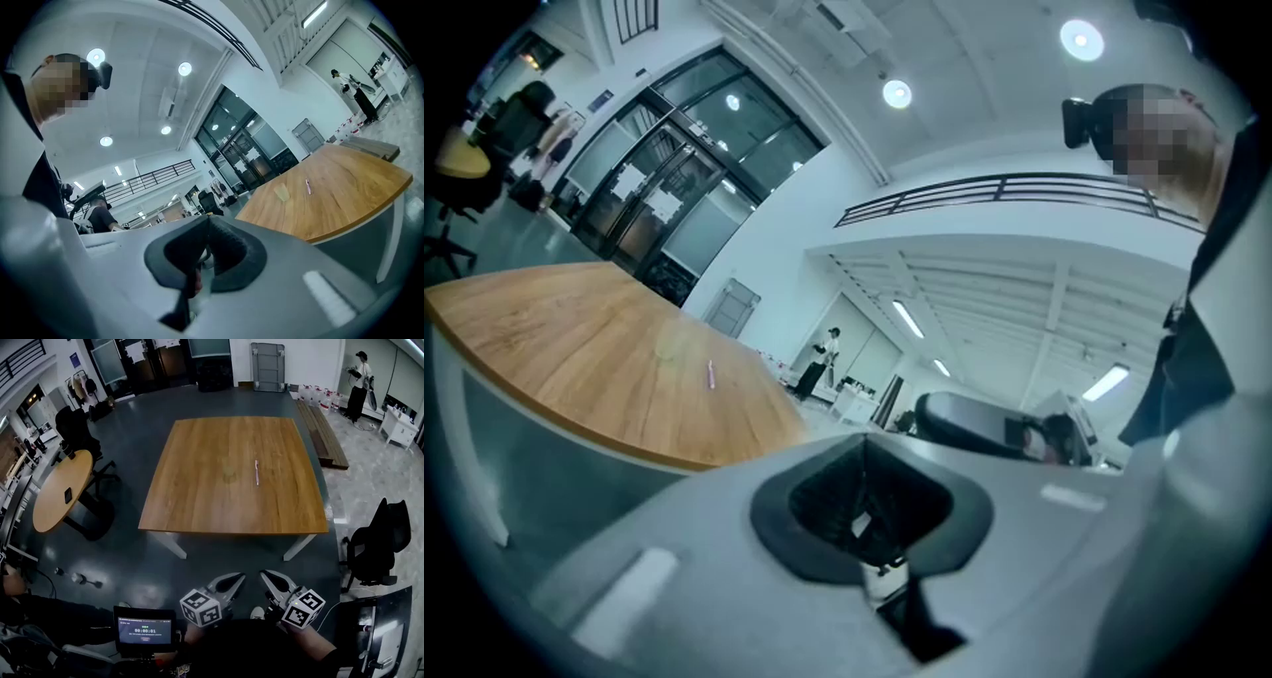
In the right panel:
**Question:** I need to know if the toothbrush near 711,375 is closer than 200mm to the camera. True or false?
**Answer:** False.

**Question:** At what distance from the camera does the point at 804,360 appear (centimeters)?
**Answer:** I'd say 399.4cm.

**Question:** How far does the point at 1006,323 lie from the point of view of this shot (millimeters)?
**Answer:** It's 2172mm away.

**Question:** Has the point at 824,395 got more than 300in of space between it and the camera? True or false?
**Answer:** False.

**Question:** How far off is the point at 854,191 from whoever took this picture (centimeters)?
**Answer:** The depth is 352.7cm.

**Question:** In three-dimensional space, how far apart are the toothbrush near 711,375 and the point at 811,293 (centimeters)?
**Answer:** I'd say 326.6cm.

